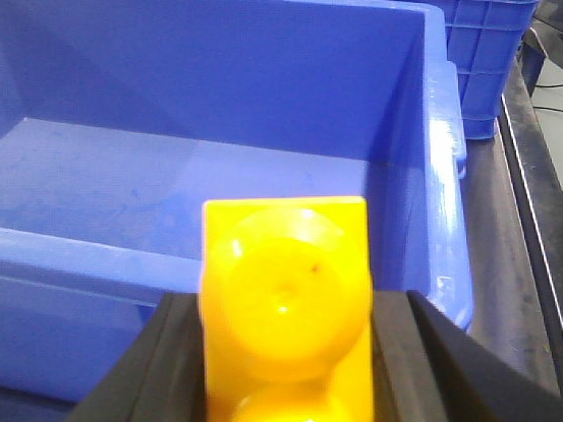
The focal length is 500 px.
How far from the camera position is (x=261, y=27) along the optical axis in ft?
1.572

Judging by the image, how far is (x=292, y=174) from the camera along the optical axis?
531 millimetres

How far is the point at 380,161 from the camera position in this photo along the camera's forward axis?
0.541 meters

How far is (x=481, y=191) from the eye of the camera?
1.695 ft

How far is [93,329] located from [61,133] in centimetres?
39.3

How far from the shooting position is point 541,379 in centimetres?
35.2

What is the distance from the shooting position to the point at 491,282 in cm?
42.3

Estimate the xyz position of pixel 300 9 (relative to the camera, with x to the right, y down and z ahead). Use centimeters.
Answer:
(1.8, -18.6, 46.0)

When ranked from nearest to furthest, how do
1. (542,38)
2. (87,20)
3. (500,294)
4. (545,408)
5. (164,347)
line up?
(545,408)
(164,347)
(500,294)
(87,20)
(542,38)

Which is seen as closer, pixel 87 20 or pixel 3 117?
pixel 87 20

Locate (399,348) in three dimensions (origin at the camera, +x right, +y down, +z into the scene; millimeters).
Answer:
(21, 24, 90)

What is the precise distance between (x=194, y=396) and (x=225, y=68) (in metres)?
0.467

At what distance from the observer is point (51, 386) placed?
32.2 centimetres

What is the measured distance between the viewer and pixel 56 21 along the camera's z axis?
20.57 inches

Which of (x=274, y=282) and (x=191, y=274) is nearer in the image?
(x=274, y=282)

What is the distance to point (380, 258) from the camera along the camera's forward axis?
411mm

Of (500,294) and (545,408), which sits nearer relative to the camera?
(545,408)

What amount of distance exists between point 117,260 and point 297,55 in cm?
33.4

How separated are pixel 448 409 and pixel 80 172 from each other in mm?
518

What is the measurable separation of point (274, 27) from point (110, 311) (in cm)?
33.0

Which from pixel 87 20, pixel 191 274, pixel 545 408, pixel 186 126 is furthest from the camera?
pixel 186 126

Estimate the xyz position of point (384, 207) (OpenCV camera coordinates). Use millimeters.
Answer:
(99, -3, 482)
